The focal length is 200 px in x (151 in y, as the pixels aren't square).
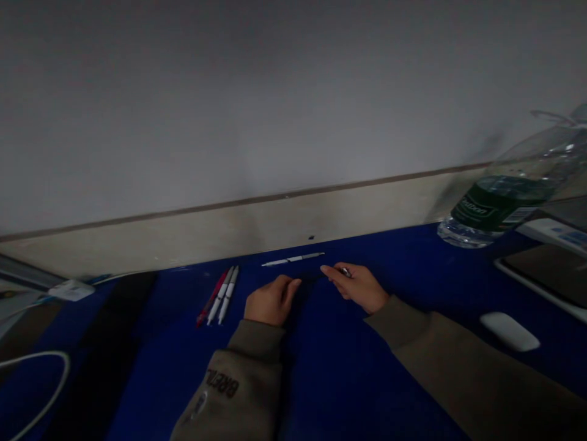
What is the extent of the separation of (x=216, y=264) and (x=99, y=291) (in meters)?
0.262

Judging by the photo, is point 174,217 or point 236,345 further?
point 174,217

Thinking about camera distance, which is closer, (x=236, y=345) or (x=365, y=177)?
(x=236, y=345)

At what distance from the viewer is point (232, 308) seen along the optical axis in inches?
14.35

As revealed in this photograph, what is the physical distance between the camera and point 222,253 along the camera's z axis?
45.6cm

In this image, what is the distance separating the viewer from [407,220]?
0.500 metres

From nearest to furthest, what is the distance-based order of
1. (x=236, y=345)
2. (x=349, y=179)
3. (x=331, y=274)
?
(x=236, y=345) → (x=331, y=274) → (x=349, y=179)

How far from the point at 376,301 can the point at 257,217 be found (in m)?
0.282

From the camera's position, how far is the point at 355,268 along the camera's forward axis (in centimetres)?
34.7

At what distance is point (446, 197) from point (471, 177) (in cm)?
7.4

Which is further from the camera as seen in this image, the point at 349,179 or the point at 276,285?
the point at 349,179

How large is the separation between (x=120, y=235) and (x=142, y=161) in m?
0.197

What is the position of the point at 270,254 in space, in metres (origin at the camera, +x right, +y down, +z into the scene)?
(-0.056, 0.107, 0.471)

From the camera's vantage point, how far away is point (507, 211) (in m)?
0.335

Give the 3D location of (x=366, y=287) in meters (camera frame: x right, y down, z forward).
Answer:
(0.117, 0.141, 0.313)

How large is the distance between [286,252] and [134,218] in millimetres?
314

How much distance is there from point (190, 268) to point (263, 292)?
0.803 feet

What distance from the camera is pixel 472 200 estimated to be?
0.370 metres

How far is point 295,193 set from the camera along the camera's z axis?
380 mm

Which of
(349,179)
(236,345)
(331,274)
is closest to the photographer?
(236,345)

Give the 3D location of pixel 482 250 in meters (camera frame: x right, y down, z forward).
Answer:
(0.454, 0.097, 0.475)

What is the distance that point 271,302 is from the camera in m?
0.302

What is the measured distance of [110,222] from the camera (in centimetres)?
37.0
